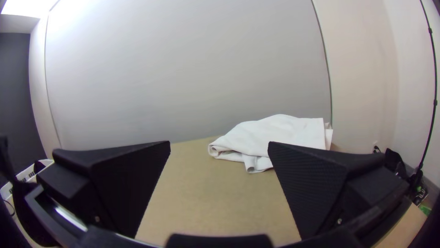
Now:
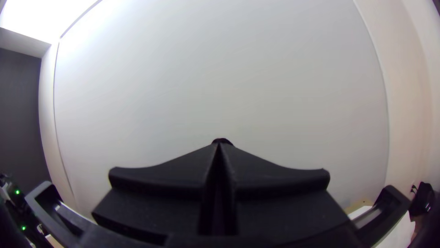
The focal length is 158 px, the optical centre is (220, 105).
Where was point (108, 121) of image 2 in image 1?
[93, 63]
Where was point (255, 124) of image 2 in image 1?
[192, 49]
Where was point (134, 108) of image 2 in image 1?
[112, 48]
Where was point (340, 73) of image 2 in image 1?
[266, 14]
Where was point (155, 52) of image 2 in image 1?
[128, 8]
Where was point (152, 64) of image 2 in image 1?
[126, 16]
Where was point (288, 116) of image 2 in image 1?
[217, 43]
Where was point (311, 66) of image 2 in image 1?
[238, 9]
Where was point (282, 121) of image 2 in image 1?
[212, 47]
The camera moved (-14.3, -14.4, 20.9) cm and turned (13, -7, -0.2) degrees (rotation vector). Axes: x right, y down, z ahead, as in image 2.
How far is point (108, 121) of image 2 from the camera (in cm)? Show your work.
In image 1: (93, 63)
Lens distortion: too large to triangulate
Depth ≈ 53.4 cm
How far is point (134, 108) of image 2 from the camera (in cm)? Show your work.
In image 1: (112, 48)
Lens distortion: too large to triangulate
Depth ≈ 51.7 cm
